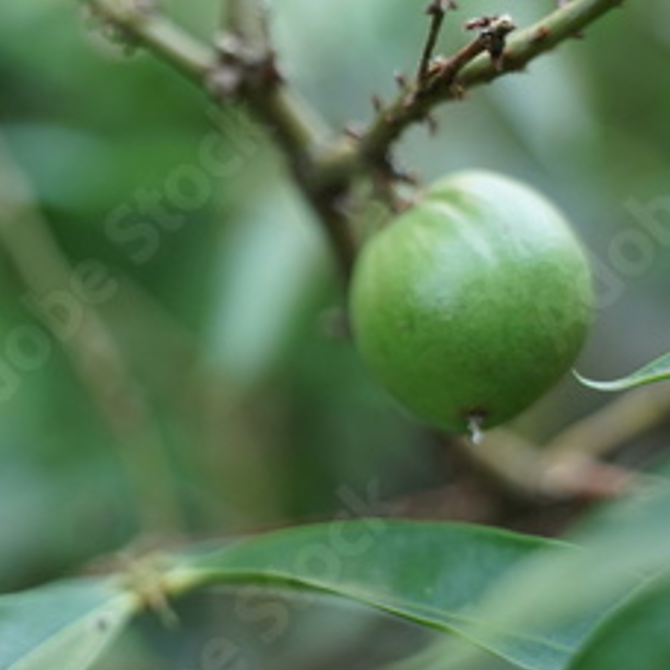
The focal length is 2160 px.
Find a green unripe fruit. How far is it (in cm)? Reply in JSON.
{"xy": [471, 301], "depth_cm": 28.1}
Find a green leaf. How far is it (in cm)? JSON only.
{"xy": [401, 577], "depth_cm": 27.9}
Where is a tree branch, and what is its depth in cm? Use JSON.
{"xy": [45, 268], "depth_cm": 44.5}
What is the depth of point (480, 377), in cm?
28.1
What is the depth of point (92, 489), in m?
0.451
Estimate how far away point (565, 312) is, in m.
0.282
